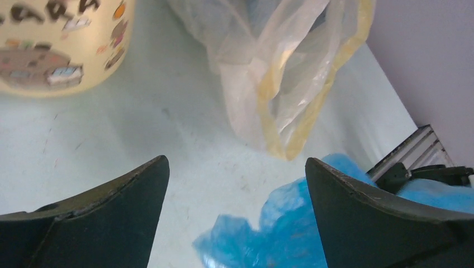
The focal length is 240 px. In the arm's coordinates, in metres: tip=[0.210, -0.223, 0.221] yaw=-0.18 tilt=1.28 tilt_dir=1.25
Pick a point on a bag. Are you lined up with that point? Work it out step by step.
Bag: at (280, 44)
Where the gripper would land if lowered vertically: (173, 199)
Gap right in the image ≈ 0.099 m
Gap up in the image ≈ 0.191 m
Image right, in the arm's axes = (cos(yaw), sin(yaw)) = (cos(-0.18), sin(-0.18)) = (0.984, -0.179)
Image up, in the arm's axes = (-sin(yaw), cos(yaw)) = (0.179, 0.984)
Move = gap right × image right + gap up × image up = 0.099 × (0.984, -0.179) + 0.191 × (0.179, 0.984) = (0.132, 0.170) m
Goal = tip + move = (0.210, -0.223) + (0.132, 0.170) = (0.342, -0.053) m
Distance to move = √(0.132² + 0.170²) = 0.215 m
Lined up (within 0.02 m)? 0.215 ≥ 0.02, so no
